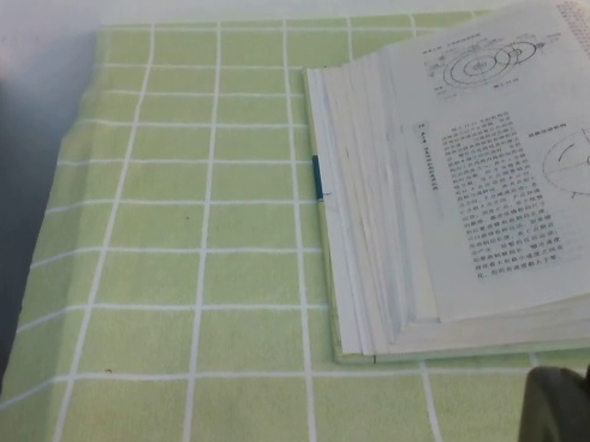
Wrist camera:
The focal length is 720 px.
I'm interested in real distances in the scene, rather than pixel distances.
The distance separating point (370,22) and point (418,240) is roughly 27.4 cm.
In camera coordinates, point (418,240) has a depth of 38.7 cm.
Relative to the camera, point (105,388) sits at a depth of 31.4 cm.
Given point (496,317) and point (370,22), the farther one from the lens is point (370,22).
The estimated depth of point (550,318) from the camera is 33.0 cm.
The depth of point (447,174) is 41.6 cm.
